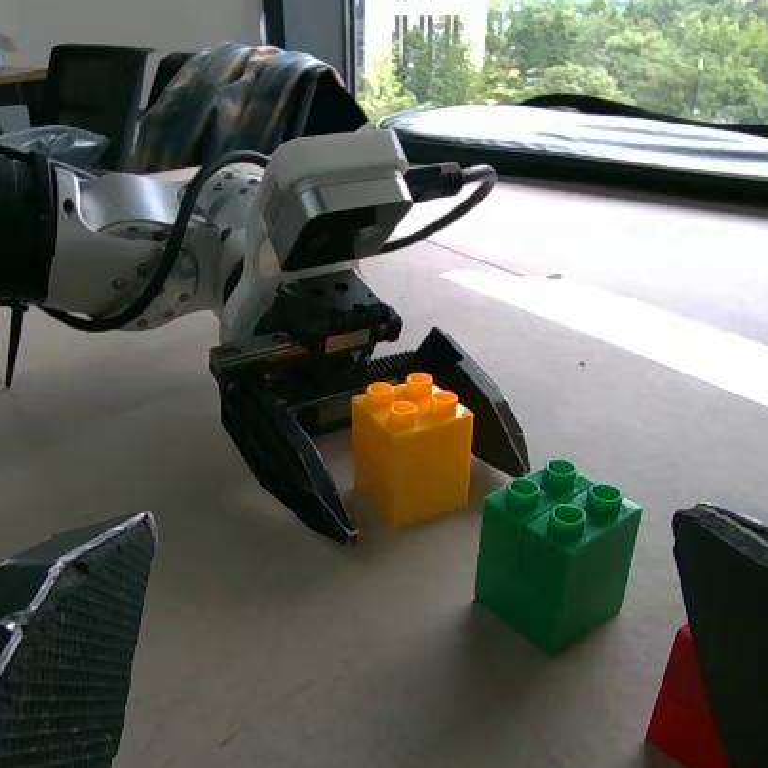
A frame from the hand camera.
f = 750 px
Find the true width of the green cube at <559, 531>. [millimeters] Best guess: 43 millimeters.
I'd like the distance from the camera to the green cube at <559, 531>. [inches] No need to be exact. Close to 8 inches.
